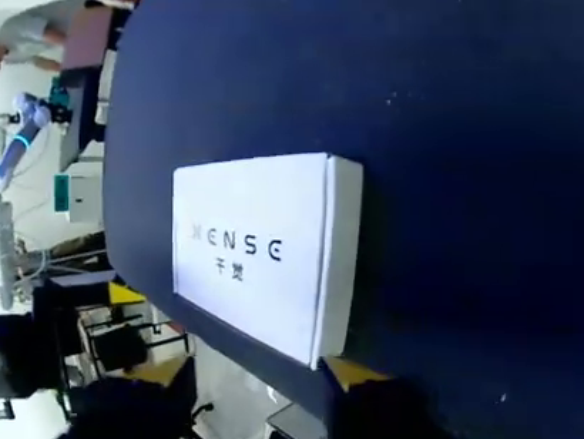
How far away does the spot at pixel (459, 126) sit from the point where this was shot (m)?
0.157 metres

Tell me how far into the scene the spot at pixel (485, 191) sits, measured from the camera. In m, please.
0.149 metres

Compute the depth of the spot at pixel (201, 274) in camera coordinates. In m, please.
0.278 metres

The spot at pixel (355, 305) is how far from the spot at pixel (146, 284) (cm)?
41.5 centimetres

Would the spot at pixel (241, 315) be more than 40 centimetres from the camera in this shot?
no

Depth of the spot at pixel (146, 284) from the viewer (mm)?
483 millimetres

